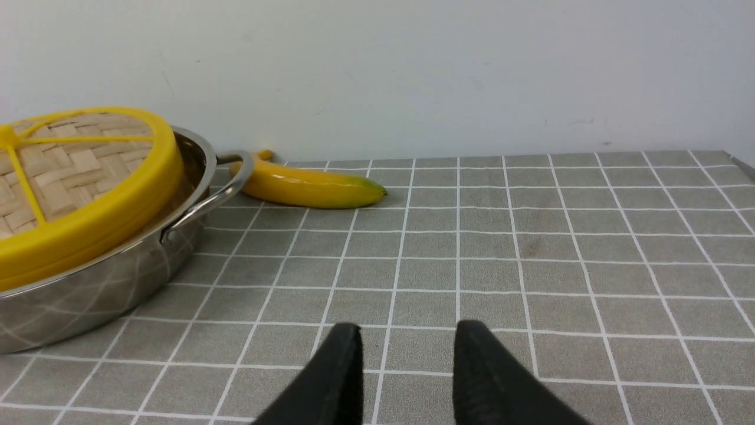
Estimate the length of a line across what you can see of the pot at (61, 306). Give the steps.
Physical span ≈ 20.2 cm
Edge pixels: (17, 351), (222, 154)
Span in pixels = √((222 − 17)² + (351 − 154)²) = 284 px
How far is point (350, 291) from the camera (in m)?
0.398
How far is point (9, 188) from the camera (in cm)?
36.3
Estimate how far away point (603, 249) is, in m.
0.421
